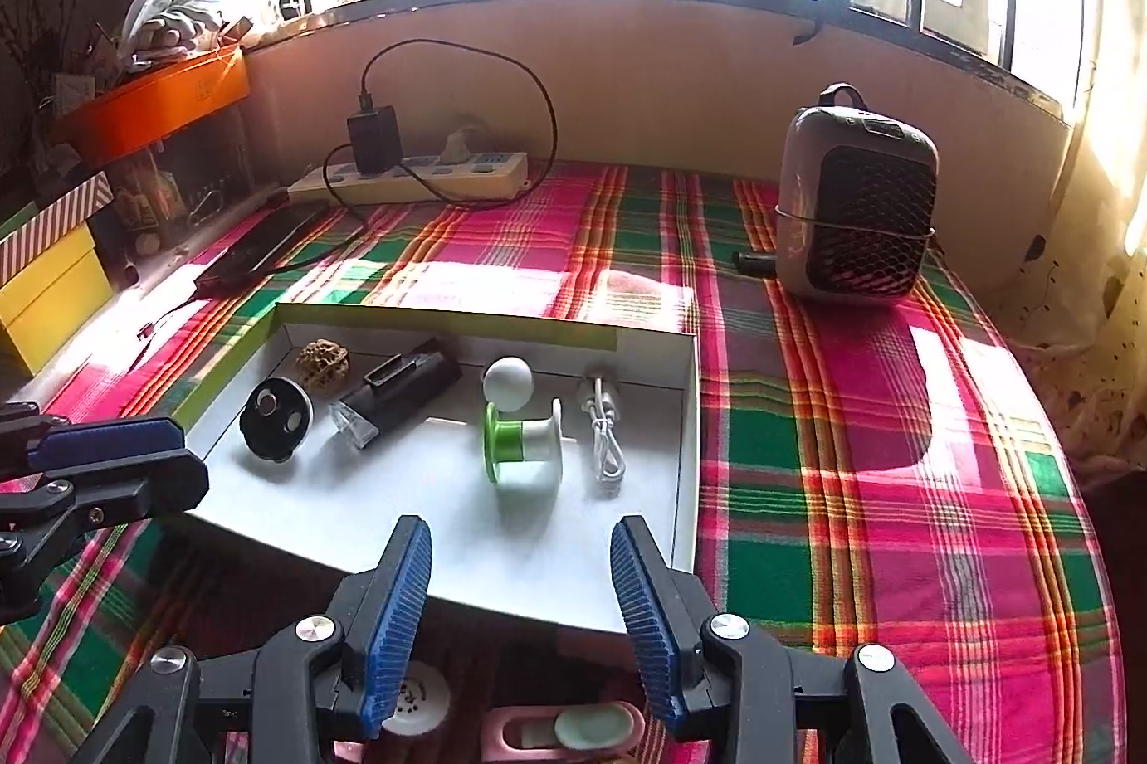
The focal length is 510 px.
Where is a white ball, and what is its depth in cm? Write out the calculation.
Position in the image: (506, 381)
Edges: (482, 384), (534, 384)
Size in pixels = 534 - 482 = 52 px
Actual size ≈ 2.4 cm
Depth = focal length * actual size / size in pixels = 510 * 2.4 / 52 = 23.5 cm
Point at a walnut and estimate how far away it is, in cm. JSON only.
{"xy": [322, 362], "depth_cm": 25.4}
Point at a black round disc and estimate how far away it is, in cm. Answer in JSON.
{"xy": [277, 418], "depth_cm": 23.5}
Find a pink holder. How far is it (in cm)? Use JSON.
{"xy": [560, 731], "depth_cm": 12.7}
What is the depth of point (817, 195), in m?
0.250
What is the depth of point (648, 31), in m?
0.402
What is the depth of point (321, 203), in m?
0.480
